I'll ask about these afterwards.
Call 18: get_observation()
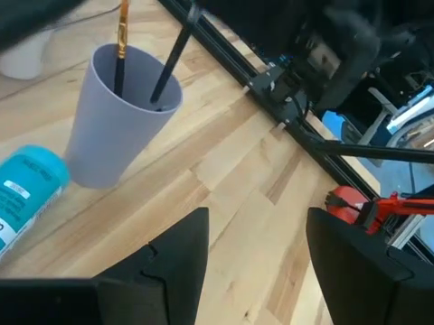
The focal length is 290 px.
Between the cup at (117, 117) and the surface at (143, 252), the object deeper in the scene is the cup at (117, 117).
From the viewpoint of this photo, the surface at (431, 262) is 615 mm away.
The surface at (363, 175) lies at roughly 705 mm from the camera.
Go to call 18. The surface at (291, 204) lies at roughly 480 mm from the camera.
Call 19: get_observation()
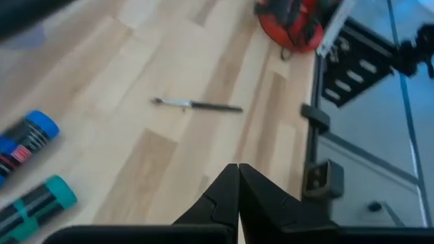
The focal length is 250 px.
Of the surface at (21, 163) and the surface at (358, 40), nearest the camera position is the surface at (21, 163).
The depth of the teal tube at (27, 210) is 204 mm.
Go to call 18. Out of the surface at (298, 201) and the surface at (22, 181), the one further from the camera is the surface at (298, 201).
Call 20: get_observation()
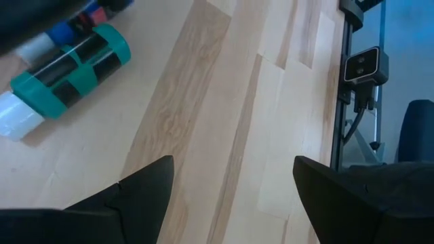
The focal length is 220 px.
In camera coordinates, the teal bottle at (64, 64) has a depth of 147 mm.
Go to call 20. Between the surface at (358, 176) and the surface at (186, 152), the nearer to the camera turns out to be the surface at (186, 152).
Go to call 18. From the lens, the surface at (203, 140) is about 450 mm away.
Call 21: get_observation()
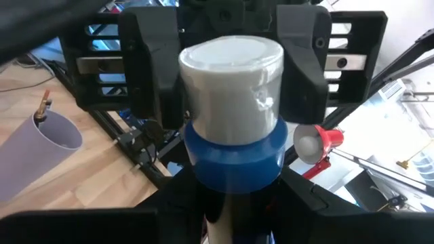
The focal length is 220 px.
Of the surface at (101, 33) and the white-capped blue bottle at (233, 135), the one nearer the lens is the white-capped blue bottle at (233, 135).
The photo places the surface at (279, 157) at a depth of 68 mm.
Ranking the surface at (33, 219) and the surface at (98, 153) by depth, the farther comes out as the surface at (98, 153).
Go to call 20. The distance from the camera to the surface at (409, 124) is 1142 mm.
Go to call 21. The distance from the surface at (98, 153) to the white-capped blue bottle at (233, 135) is 637 mm.
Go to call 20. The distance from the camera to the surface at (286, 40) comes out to 291 mm.
